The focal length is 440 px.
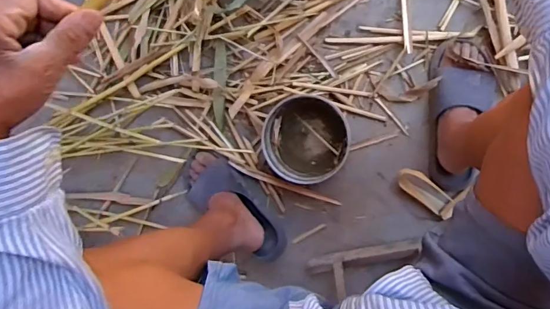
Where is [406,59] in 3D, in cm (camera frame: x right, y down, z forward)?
(25.4, -18.2, 81.5)

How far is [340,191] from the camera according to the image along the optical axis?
34.12 inches

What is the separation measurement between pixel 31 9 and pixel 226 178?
1.947 feet

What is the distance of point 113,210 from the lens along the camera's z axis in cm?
98.9

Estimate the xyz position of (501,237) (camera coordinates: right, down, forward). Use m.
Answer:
(0.220, 0.081, 0.412)

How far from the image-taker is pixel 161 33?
2.857 feet

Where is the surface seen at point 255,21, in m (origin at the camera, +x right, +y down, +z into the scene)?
(-0.036, -0.260, 0.847)

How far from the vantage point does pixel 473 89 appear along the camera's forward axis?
0.764 meters

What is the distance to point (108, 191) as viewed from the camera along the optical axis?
0.965 meters

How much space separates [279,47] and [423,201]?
404mm

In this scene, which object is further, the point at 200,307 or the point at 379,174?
the point at 379,174

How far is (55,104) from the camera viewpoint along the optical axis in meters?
0.945

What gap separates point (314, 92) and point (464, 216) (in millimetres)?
424

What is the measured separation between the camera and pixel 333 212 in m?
0.873

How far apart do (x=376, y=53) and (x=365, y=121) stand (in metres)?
0.132

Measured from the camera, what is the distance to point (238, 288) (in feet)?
1.863

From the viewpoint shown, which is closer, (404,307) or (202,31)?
(404,307)

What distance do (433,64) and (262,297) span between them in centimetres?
51.9

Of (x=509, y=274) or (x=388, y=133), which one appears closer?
(x=509, y=274)

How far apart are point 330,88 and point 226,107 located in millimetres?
207

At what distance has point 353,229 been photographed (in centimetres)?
86.8

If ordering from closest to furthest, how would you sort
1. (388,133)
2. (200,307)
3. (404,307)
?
(404,307), (200,307), (388,133)

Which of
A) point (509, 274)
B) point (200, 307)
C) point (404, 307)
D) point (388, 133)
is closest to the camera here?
point (404, 307)
